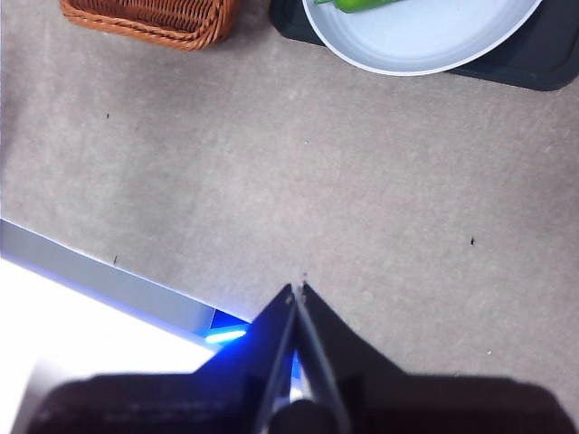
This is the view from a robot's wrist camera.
Looking at this photo, what's the depth of the round pale-blue plate at (425, 41)?
[A] 24 cm
[B] 48 cm
[C] 34 cm
[D] 17 cm
[C]
I want to know how far point (530, 181) is from the round pale-blue plate at (425, 41).
[A] 23 cm
[B] 39 cm
[C] 65 cm
[D] 14 cm
[D]
Kindly provide the distance between point (256, 26) and point (555, 136).
[A] 129 cm
[B] 28 cm
[C] 47 cm
[D] 78 cm
[B]
How far back from the lens is point (93, 168)?
[A] 26 cm
[B] 14 cm
[C] 46 cm
[C]
